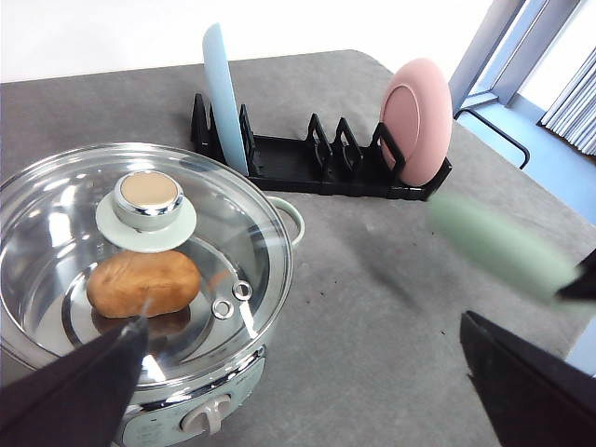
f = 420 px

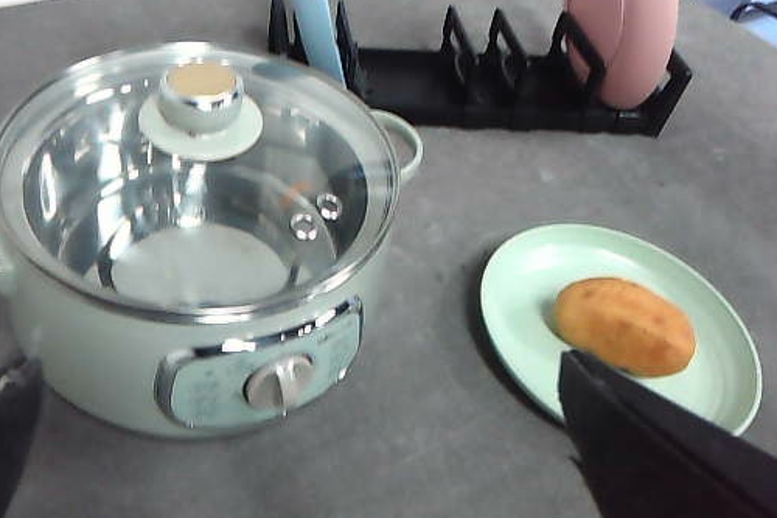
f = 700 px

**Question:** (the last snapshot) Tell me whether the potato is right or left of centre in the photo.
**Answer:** Right.

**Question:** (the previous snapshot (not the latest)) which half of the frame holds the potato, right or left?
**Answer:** Left.

